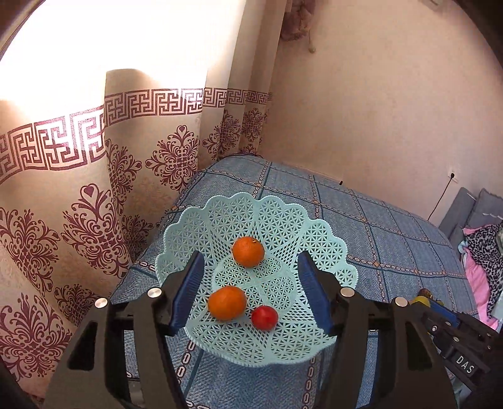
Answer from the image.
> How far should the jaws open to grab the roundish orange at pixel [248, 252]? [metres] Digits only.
0.040
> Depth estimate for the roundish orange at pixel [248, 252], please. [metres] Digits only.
0.226
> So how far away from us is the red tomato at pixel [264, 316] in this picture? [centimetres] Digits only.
17.2
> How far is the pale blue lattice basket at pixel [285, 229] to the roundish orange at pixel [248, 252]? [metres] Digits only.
0.076
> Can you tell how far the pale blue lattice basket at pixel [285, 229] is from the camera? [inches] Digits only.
10.9
